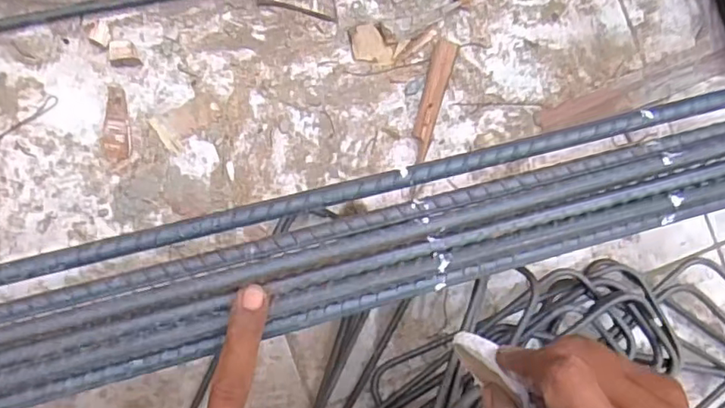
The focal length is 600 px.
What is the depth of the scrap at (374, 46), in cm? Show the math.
Opposite edges: (351, 48), (392, 48)
Physical size ≈ 3.8 cm
Size in pixels = 392 - 351 = 41 px
Distance from the camera = focal length · physical size / size in pixels = 600 · 3.8 / 41 = 55.6 cm
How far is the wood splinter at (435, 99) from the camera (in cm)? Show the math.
Opposite edges: (451, 42), (416, 162)
Physical size ≈ 11.2 cm
Size in pixels = √((451 - 416)² + (162 - 42)²) = 125 px
Distance from the camera = focal length · physical size / size in pixels = 600 · 11.2 / 125 = 53.8 cm
